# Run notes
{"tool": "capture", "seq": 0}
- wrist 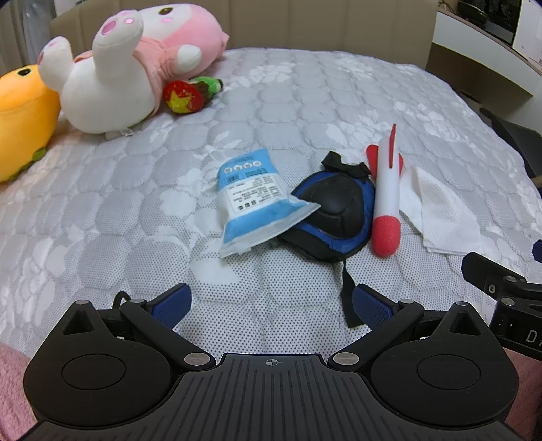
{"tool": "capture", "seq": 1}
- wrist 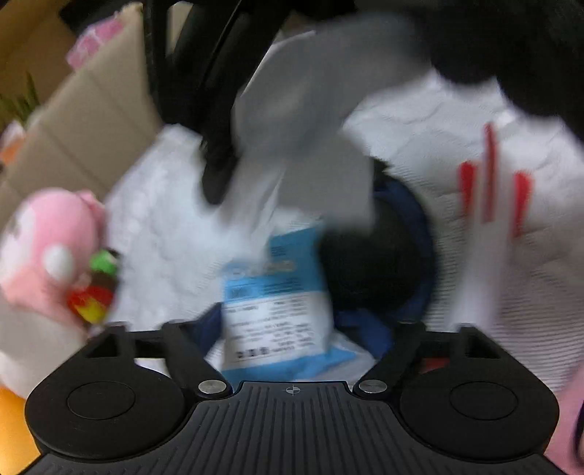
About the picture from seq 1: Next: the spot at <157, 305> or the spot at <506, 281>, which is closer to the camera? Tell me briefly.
That would be the spot at <506, 281>.
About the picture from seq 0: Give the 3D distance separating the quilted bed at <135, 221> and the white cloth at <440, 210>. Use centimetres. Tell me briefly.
Around 36.4 cm.
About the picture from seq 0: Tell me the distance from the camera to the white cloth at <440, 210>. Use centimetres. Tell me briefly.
It's 25.9 cm away.
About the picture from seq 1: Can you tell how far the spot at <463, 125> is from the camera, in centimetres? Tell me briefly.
About 20.4 cm.
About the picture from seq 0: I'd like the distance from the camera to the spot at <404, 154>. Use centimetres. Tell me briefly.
Depth: 34.5 cm.
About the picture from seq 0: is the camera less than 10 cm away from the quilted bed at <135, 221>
Nope.
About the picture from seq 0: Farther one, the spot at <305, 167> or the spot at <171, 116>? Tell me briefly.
That would be the spot at <171, 116>.
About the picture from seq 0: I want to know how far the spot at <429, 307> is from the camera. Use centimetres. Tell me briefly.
The camera is 20.8 cm from the spot at <429, 307>.
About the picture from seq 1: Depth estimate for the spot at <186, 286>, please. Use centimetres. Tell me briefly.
The depth is 26.7 cm.
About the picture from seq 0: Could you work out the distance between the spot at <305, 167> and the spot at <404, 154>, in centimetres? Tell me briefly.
I'd say 16.9 cm.
